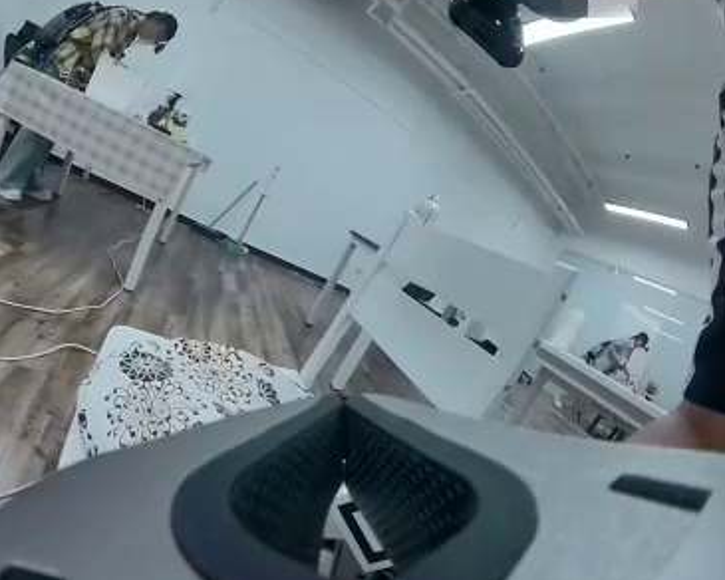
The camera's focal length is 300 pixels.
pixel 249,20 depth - 82.2 inches.
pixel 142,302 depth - 47.6 inches.
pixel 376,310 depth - 22.0 inches.
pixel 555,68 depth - 107.9 inches.
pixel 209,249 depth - 97.5 inches.
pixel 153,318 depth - 46.0 inches.
